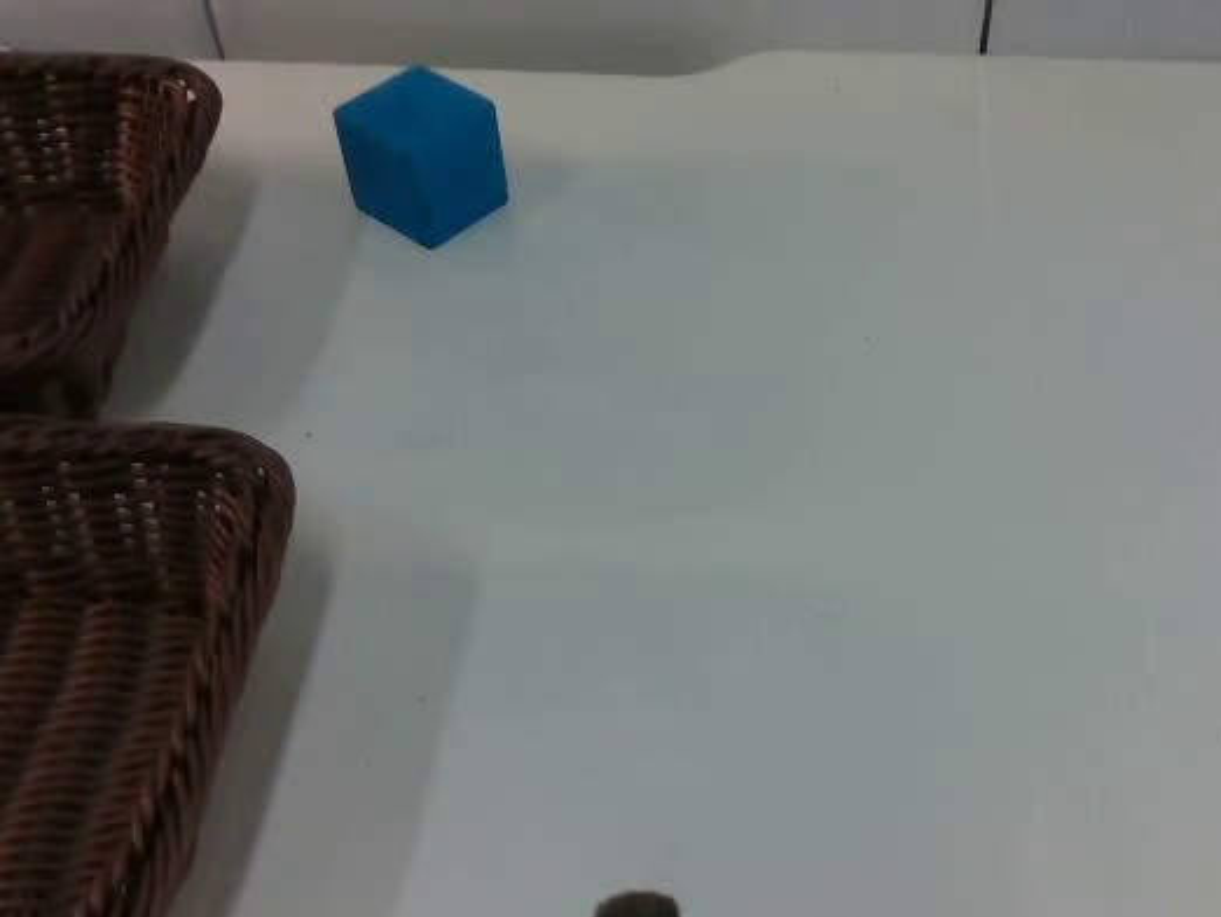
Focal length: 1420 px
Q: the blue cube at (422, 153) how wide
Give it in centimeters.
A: Looks like 7.4 centimeters.
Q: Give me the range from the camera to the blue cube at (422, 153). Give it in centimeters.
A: Looks like 59.3 centimeters.
